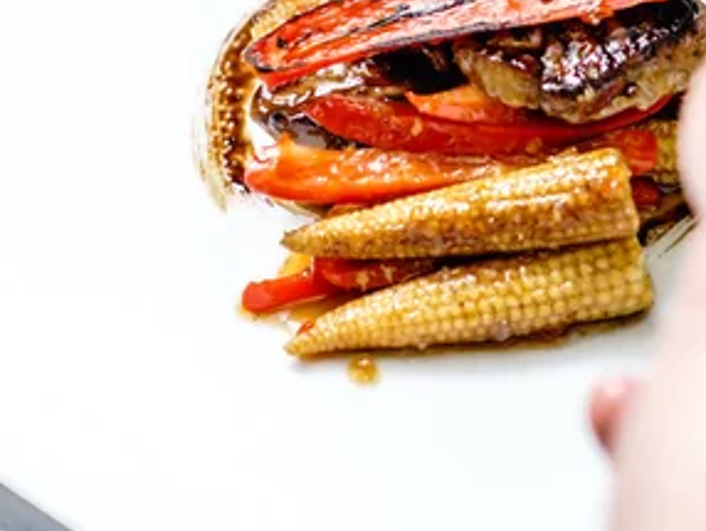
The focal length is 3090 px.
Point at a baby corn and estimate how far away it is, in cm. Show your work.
Pixel: (487, 302)
Endpoints: (292, 339), (647, 275)
Apparent span = √((647 - 292)² + (339 - 275)²) = 361 px
Physical span ≈ 7.5 cm
Depth = focal length × physical span / apparent span = 3090 × 7.5 / 361 = 64.2 cm
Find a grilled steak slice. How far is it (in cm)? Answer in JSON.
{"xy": [593, 60], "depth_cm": 64.4}
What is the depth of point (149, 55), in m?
0.706
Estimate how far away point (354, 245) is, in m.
0.647
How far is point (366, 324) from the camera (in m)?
0.638
